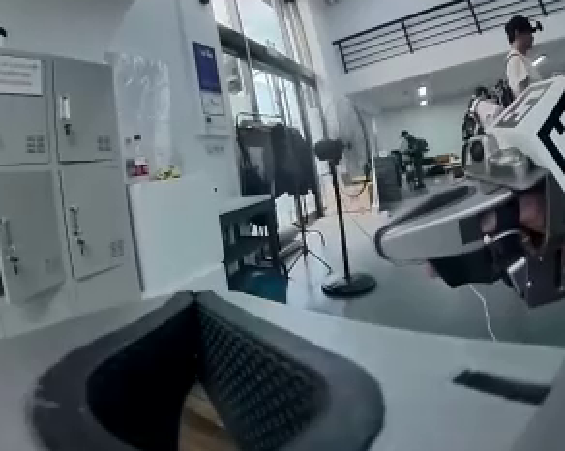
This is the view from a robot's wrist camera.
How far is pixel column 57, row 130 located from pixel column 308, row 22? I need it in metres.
5.980 m
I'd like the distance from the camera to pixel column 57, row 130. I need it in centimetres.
82.6 cm
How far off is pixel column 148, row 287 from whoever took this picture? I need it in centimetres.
122.9 cm
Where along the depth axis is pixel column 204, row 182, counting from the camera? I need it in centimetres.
149.2 cm
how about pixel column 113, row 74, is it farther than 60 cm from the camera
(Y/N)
Y
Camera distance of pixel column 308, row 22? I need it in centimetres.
521.7 cm
